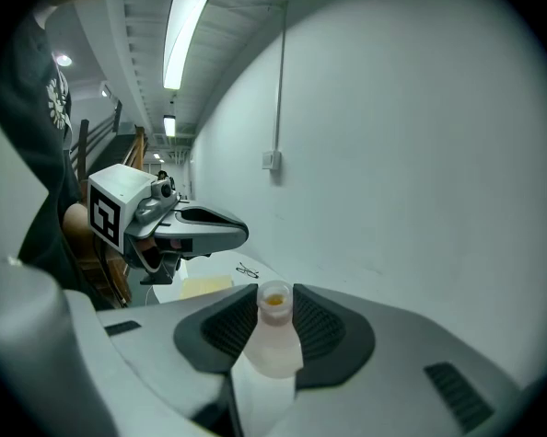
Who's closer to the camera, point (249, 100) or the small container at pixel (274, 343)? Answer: The small container at pixel (274, 343).
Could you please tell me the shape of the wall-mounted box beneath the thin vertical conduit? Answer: The box on the wall looks roughly rectangular.
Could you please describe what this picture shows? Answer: A wide-angle wrist view shows a gripper with black ribbed fingers around a small translucent bottle, with another handheld gripper bearing a black-and-white marker, a white table and a pale wall beyond.
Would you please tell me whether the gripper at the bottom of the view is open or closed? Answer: The gripper is closed around a small translucent bottle.
